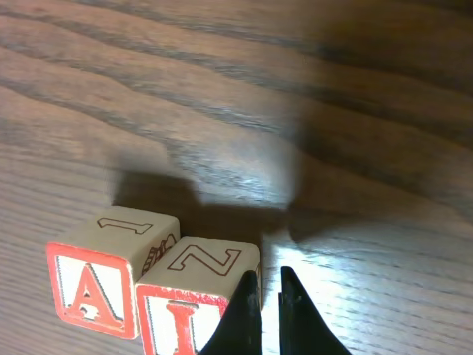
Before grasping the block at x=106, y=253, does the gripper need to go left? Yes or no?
yes
